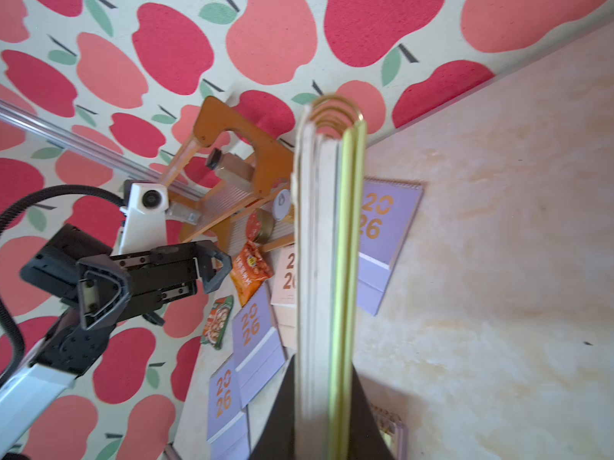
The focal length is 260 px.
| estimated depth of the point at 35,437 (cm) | 67.1 |
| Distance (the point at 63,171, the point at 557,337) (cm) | 116.4 |
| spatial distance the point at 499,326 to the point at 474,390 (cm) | 7.3 |
